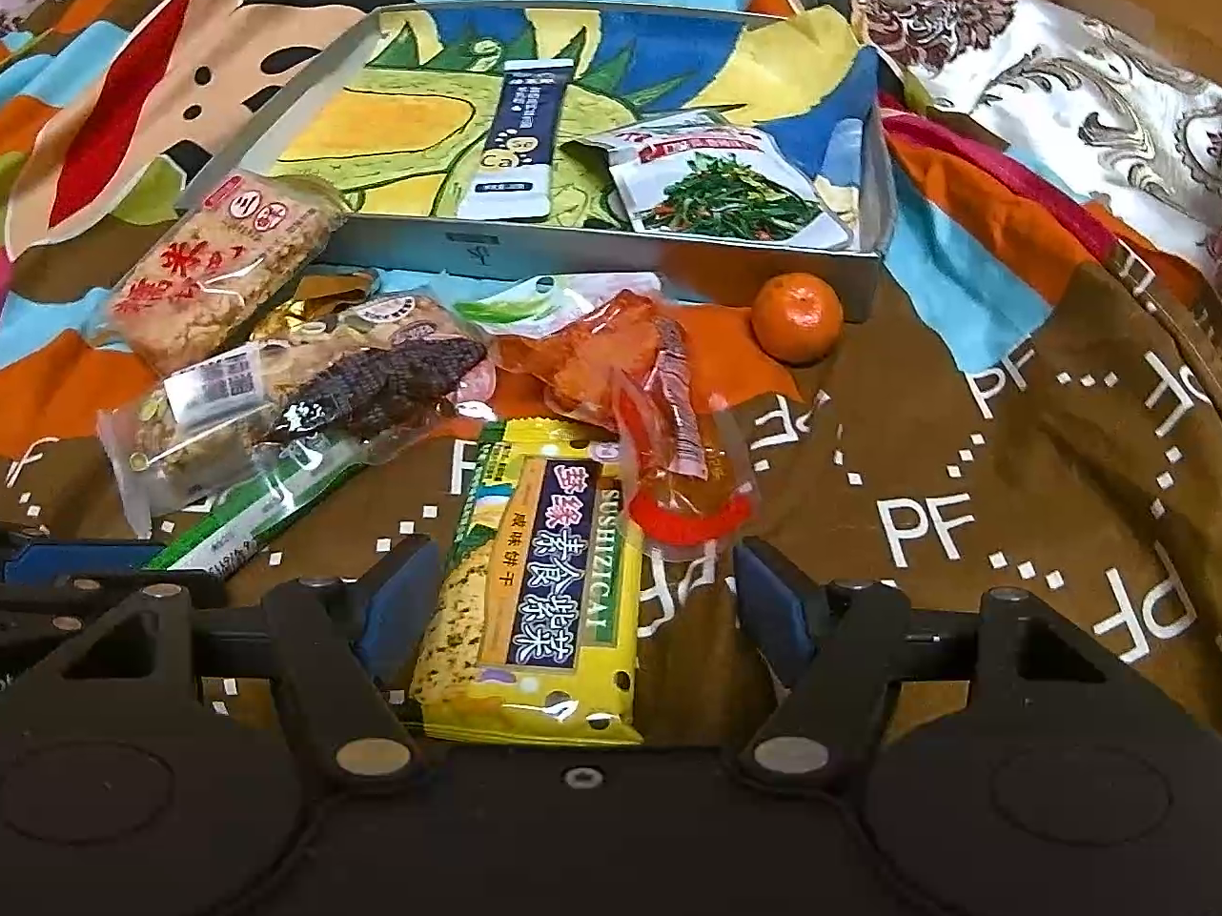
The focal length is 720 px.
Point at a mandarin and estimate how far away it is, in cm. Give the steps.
Position in the image: (798, 316)
Opposite edges: (749, 319), (844, 319)
Apparent size = 844 - 749 = 95 px
Real size ≈ 3.5 cm
Depth = focal length × real size / apparent size = 720 × 3.5 / 95 = 26.5 cm
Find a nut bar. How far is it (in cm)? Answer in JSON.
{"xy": [224, 410], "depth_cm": 21.2}
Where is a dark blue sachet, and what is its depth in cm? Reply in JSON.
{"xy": [515, 152], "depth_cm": 36.3}
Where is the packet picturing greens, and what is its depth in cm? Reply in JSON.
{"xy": [720, 191], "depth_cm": 31.7}
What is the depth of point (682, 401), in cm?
22.0
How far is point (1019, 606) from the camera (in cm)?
7.6
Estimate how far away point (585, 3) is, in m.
0.45
